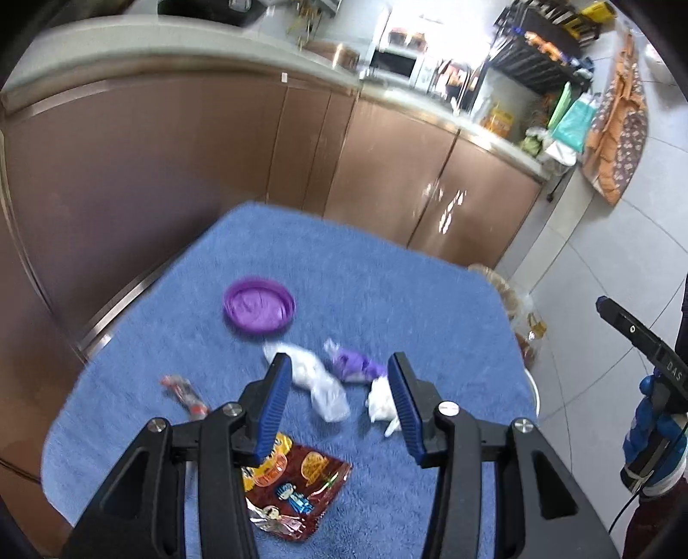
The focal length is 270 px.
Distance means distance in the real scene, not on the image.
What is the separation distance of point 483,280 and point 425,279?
18.3cm

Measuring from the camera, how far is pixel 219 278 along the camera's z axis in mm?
344

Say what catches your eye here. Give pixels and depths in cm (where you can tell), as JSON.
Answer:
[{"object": "blue towel-covered table", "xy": [387, 275], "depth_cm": 45.1}, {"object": "white tissue wad", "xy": [381, 404], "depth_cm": 23.4}, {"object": "purple lid", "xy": [259, 311], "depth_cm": 31.8}, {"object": "red snack packet", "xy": [293, 490], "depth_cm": 16.5}, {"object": "clear crumpled bag", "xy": [316, 383]}, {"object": "purple wrapper", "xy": [355, 366], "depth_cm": 26.7}]

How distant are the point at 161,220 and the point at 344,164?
95.4 cm

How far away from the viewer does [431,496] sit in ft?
0.654

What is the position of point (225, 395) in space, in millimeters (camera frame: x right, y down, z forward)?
(-115, 106, 234)

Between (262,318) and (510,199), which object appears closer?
(262,318)

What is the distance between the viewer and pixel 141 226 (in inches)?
11.82

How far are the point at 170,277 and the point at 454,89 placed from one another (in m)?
1.676

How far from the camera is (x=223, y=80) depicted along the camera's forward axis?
0.293 m

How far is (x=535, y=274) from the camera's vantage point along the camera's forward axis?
935 mm

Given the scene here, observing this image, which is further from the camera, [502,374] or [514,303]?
[514,303]

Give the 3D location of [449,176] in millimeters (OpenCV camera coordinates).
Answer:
(473, -493, 1003)

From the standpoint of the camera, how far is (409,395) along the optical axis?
86mm

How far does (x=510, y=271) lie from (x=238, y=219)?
1.103m

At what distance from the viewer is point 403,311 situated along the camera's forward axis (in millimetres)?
398

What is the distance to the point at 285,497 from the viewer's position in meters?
0.158

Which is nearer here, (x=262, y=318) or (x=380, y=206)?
(x=262, y=318)
